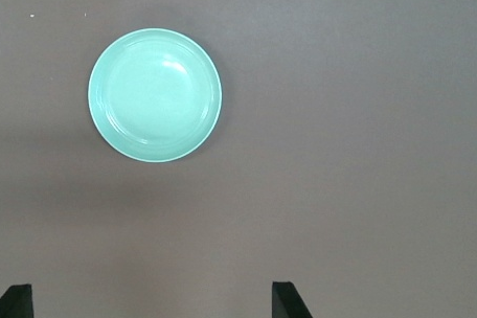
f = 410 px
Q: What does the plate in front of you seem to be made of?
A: It looks like glazed ceramic or a glossy plastic.
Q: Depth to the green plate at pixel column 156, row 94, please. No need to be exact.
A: Somewhere near 0.62 metres.
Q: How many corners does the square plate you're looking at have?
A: None, the plate is round
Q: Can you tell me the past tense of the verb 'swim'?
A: Swam
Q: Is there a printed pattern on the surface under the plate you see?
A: No, it's plain grey-brown
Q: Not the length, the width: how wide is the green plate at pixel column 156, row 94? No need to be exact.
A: That'd be about 0.20 metres.
